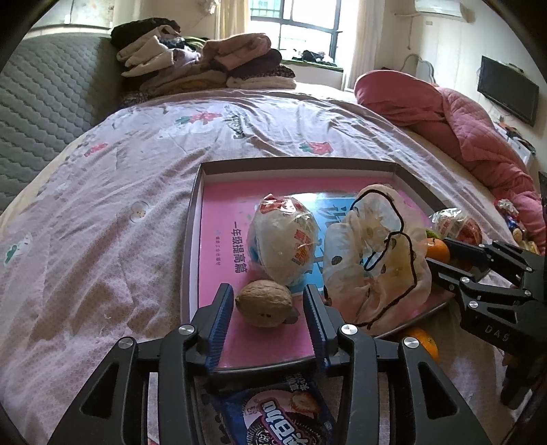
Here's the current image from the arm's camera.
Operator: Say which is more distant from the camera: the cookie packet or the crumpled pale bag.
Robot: crumpled pale bag
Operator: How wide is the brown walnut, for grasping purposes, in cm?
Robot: 3.3
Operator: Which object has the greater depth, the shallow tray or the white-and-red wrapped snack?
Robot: shallow tray
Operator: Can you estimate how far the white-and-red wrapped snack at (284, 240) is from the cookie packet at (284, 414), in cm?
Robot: 10.5
